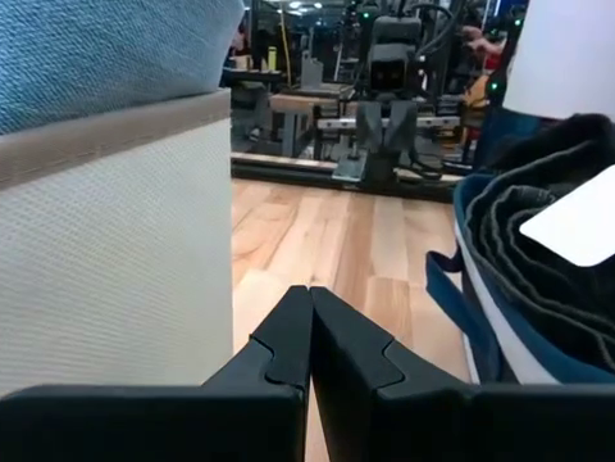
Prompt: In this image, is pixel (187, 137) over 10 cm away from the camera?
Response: Yep.

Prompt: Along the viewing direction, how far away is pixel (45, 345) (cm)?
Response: It's roughly 9.5 cm from the lens.

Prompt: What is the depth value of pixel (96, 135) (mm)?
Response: Pixel (96, 135) sits about 97 mm away.

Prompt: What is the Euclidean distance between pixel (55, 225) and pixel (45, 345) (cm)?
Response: Estimated: 3.0 cm.

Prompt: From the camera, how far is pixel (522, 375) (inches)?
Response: It's 7.7 in away.

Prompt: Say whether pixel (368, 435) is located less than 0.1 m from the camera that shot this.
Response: Yep.

